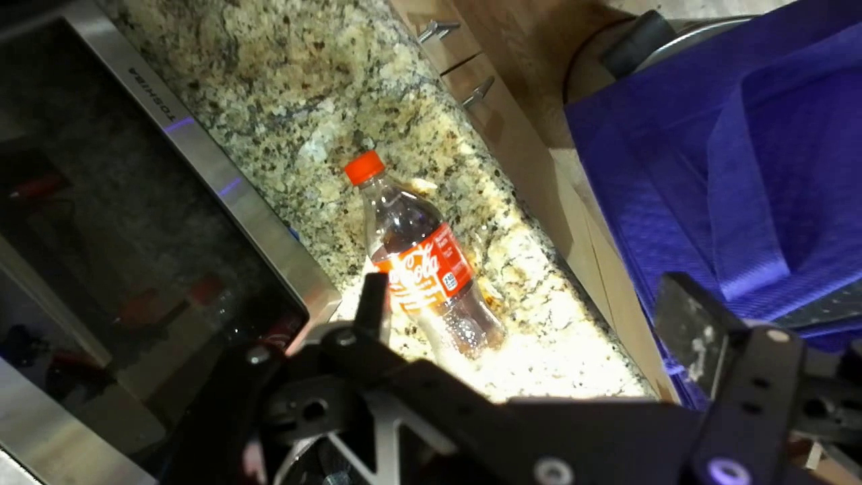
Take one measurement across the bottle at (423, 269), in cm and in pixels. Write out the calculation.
Actual size ≈ 19.6 cm
Edge pixels: (363, 154), (469, 357)
Apparent size = √((469 - 363)² + (357 - 154)²) = 229 px
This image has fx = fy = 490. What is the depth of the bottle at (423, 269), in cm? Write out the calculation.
Distance from the camera = focal length × actual size / apparent size = 490 × 19.6 / 229 = 41.9 cm
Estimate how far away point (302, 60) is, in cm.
41.1
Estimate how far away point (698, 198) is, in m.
0.341
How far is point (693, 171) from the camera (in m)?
0.365
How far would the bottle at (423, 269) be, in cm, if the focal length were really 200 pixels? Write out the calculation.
Distance from the camera = focal length × actual size / apparent size = 200 × 19.6 / 229 = 17.1 cm
